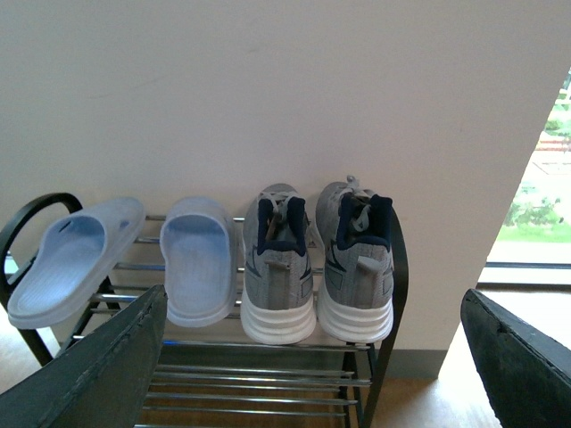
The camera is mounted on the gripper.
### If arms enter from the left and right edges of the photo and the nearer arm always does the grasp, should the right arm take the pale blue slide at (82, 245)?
no

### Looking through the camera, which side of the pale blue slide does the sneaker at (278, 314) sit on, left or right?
right

